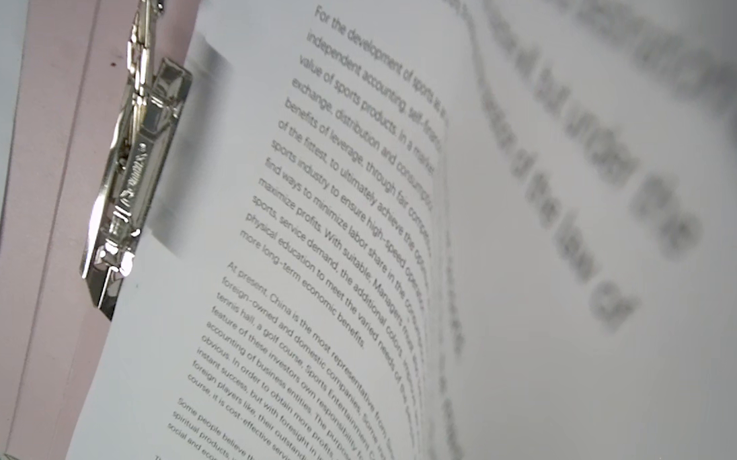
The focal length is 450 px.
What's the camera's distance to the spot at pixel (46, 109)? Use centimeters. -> about 18.2 centimeters
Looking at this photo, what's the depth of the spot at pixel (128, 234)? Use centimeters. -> about 17.8 centimeters
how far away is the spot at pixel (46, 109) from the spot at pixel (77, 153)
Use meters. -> about 0.017 meters
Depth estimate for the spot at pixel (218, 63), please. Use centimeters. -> about 15.3 centimeters
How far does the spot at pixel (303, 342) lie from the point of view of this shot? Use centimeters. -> about 16.0 centimeters
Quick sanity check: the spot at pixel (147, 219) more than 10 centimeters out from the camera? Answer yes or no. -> yes
